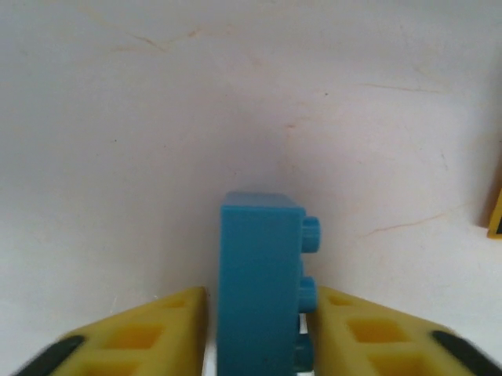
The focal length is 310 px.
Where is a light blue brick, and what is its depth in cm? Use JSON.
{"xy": [259, 266], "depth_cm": 7.1}
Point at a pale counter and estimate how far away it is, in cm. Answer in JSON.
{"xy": [235, 94], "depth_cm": 9.9}
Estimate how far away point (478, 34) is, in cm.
10.0
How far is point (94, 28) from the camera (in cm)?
9.5
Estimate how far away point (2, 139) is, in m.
0.097
